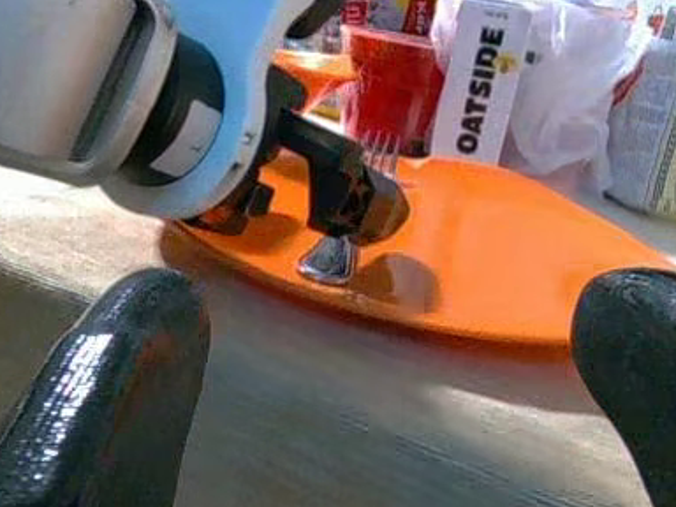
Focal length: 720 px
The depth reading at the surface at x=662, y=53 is 17.3 inches.
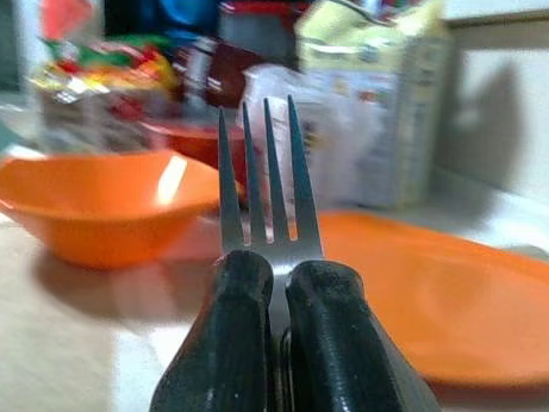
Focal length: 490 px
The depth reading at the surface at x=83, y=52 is 23.5 inches.
